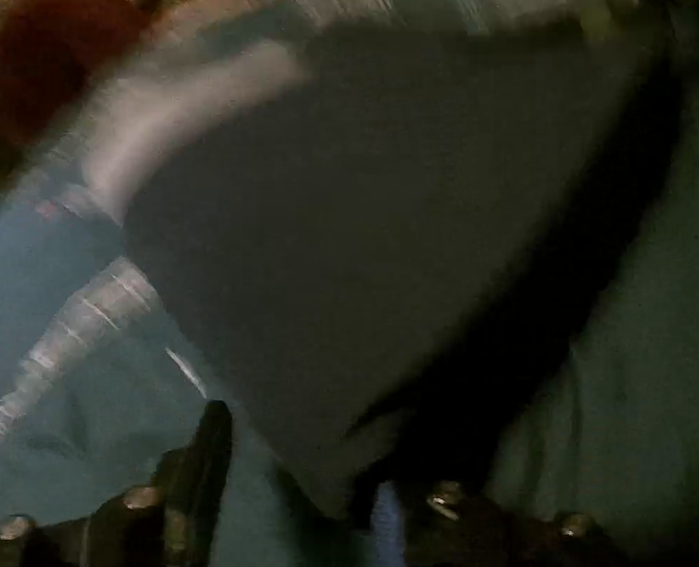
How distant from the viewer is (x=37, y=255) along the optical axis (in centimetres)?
41.0

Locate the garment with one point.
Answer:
[51, 427]

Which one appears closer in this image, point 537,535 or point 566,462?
point 537,535

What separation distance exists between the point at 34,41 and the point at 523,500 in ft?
5.469

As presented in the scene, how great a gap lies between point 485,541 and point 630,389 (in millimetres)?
109

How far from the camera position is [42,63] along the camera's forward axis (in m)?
1.052

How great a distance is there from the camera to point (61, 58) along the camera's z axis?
1086 millimetres

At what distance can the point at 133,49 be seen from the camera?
1.178 m

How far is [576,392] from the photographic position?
0.144 metres

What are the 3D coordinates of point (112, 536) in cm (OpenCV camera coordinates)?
(-4.0, 4.4, 5.8)

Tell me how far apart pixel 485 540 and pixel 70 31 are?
1646mm

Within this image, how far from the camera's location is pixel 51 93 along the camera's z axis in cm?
110.8

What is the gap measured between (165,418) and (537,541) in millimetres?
186

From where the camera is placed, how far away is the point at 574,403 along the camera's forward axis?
0.142 metres

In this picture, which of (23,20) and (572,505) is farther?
(23,20)

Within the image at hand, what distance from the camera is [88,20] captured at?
1076 millimetres

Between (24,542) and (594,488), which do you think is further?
(594,488)

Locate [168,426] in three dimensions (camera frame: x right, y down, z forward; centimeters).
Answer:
(-8.9, 7.1, 19.4)
